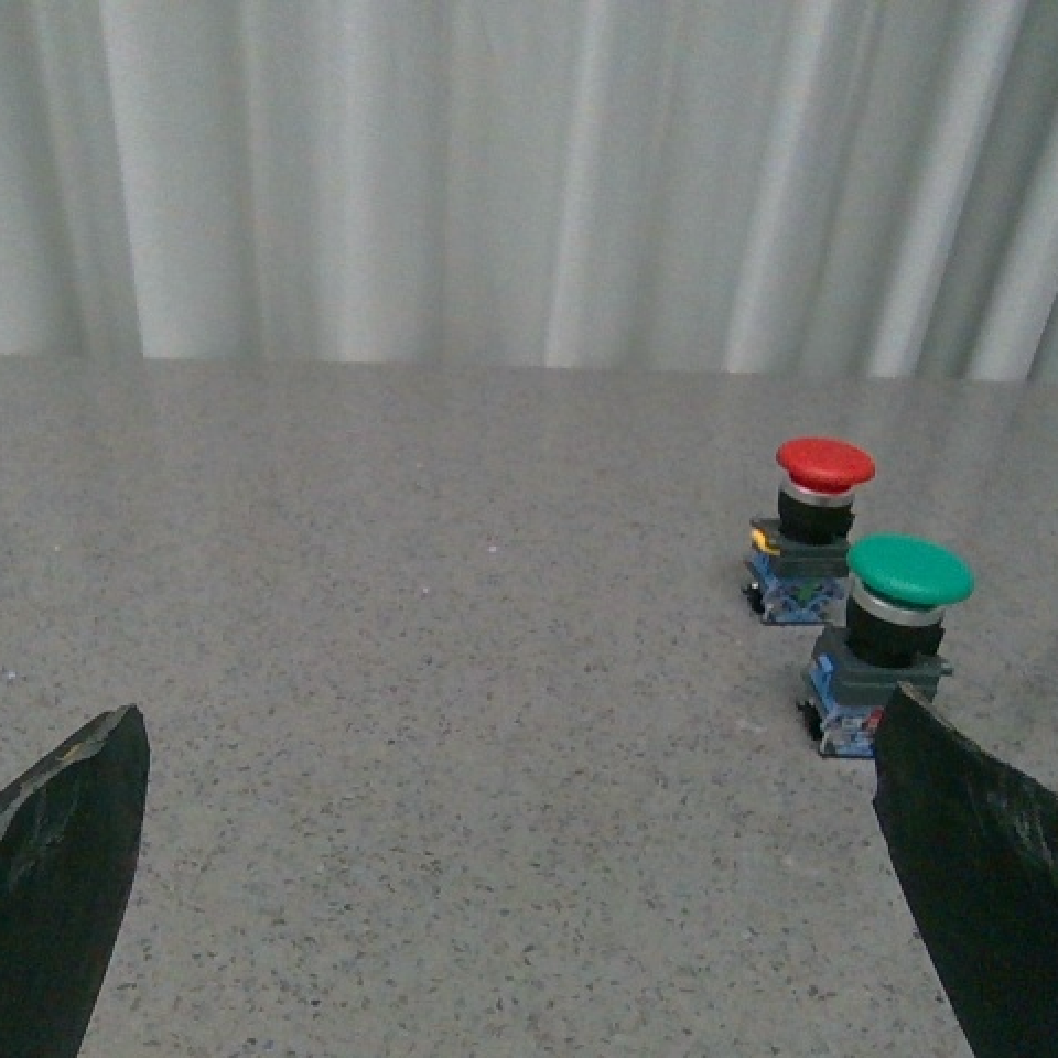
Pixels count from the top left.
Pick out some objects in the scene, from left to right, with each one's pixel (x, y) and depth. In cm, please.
red push button: [816, 463], 35.5 cm
green push button: [898, 569], 28.7 cm

